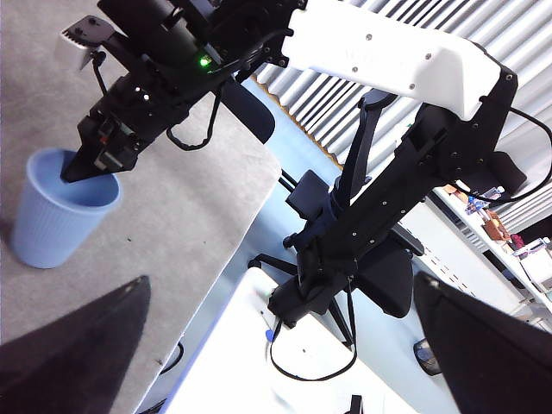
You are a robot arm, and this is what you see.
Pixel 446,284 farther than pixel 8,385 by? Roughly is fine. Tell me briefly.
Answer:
Around 5 centimetres, I think.
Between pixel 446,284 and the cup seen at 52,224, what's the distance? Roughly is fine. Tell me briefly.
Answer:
Roughly 35 centimetres in a straight line.
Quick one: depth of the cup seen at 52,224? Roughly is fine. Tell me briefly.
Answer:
It's about 36 centimetres away.
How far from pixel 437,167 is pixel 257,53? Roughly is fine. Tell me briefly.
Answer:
25 centimetres or so.
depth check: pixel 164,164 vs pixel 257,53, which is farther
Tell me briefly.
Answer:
Probably pixel 164,164.
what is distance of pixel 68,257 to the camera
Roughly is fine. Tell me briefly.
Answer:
Roughly 44 centimetres.
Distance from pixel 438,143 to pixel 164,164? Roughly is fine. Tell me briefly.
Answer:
43 centimetres
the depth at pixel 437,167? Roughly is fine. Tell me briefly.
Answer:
Maybe 46 centimetres.
